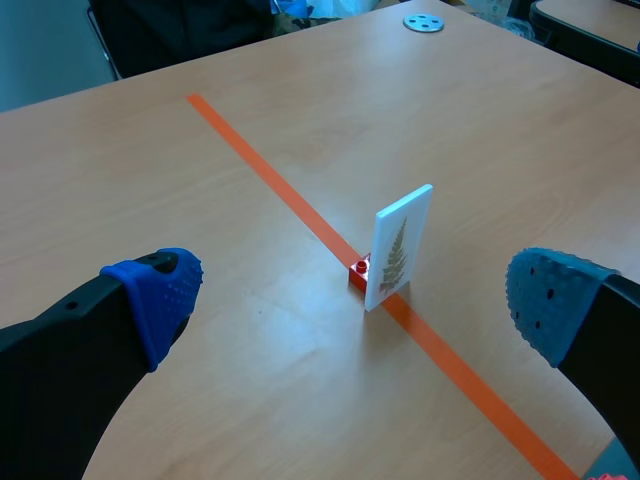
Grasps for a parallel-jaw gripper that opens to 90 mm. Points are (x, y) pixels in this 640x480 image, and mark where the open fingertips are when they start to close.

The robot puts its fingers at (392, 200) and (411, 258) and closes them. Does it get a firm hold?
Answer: Yes

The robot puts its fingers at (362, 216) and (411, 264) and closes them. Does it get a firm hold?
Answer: Yes

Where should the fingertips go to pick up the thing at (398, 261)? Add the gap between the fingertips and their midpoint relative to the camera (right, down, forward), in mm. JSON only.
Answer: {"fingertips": [[379, 202], [445, 239]], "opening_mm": 59, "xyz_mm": [68, -21, 304]}

